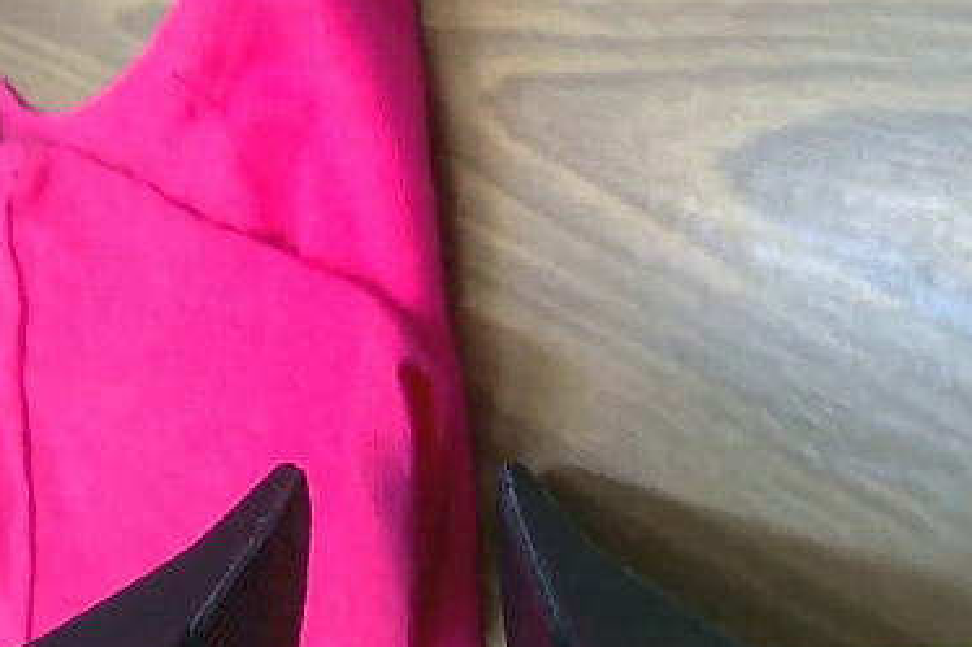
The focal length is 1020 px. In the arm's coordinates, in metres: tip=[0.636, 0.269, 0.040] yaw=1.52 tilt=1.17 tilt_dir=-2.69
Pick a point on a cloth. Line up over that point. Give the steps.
Cloth: at (178, 287)
Going straight down, the gripper lands at: (411, 485)
Gap right in the image ~ -0.079 m
Gap up in the image ~ 0.038 m
Image right, in the arm's axes = (cos(yaw), sin(yaw)) = (cos(1.52), sin(1.52)) = (0.051, 0.999)
Image up, in the arm's axes = (-sin(yaw), cos(yaw)) = (-0.999, 0.051)
Move = gap right * image right + gap up * image up = -0.079 * (0.051, 0.999) + 0.038 * (-0.999, 0.051) = (-0.042, -0.077) m
Target = tip + move = (0.636, 0.269) + (-0.042, -0.077) = (0.594, 0.192) m
Length of the move = sqrt((-0.042)**2 + (-0.077)**2) = 0.088 m
Lined up before moving (within 0.02 m)? 0.088 >= 0.02, so no
